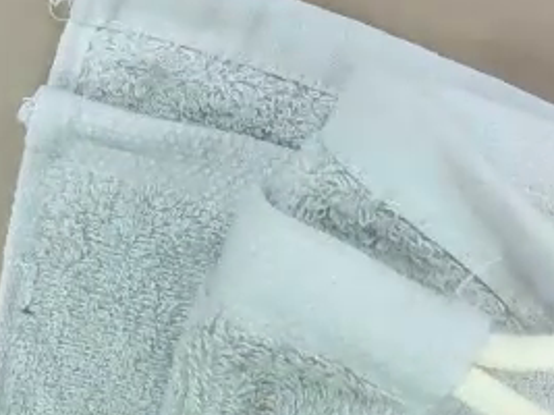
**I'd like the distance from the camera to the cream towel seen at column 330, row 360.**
Around 0.147 meters.

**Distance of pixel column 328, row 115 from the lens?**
I'd estimate 0.171 meters.

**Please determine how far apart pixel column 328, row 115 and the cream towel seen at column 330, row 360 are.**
Around 0.056 meters, point to point.

